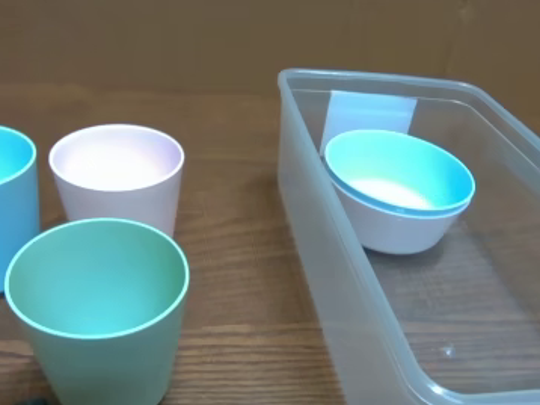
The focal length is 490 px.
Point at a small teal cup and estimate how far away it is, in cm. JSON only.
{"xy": [95, 292], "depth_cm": 26.3}
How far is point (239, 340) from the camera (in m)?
0.304
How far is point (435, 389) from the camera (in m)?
0.181
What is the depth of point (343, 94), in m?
0.416
